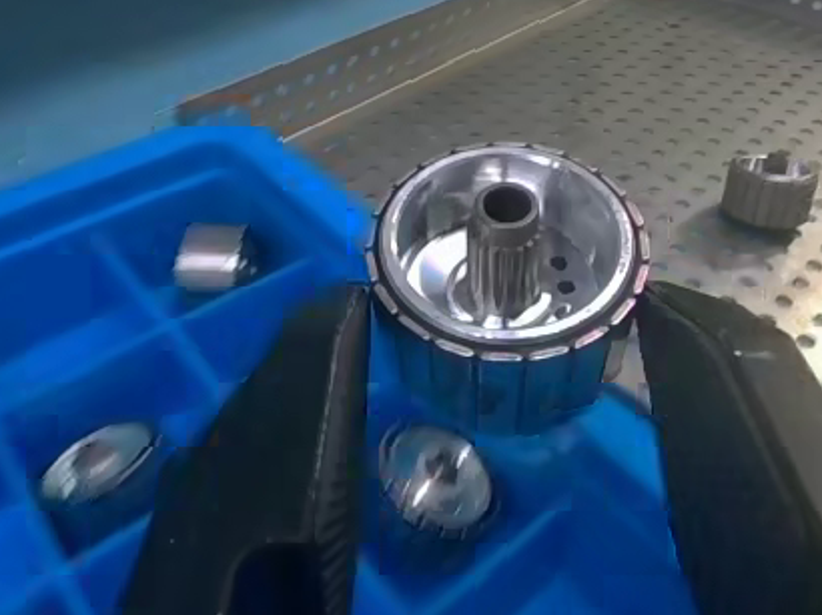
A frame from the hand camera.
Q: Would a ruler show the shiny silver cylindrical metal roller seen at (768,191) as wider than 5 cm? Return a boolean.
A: False
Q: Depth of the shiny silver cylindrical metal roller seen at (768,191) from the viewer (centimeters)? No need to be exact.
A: 32
